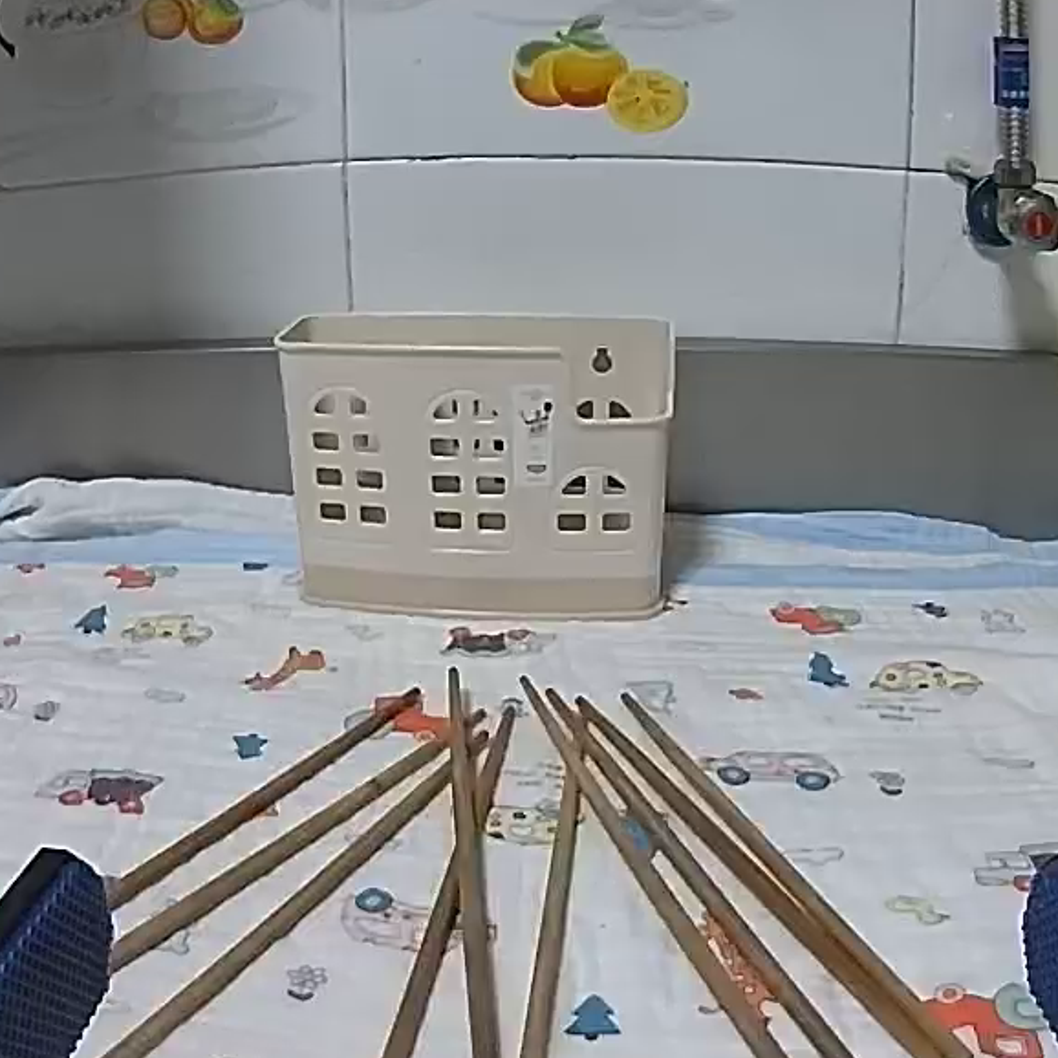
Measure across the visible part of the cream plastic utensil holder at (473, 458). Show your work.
Actual span ≈ 18.9 cm
Edge pixels: (291, 465), (665, 465)
Span in pixels = 665 − 291 = 374 px
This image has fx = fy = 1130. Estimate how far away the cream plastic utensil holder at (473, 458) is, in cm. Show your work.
Depth = focal length × actual span / span in pixels = 1130 × 18.9 / 374 = 57.1 cm
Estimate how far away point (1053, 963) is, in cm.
10.1
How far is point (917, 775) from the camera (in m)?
0.45
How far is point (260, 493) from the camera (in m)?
0.68
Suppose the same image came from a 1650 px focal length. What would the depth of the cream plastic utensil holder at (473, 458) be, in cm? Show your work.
Depth = focal length × actual span / span in pixels = 1650 × 18.9 / 374 = 83.4 cm
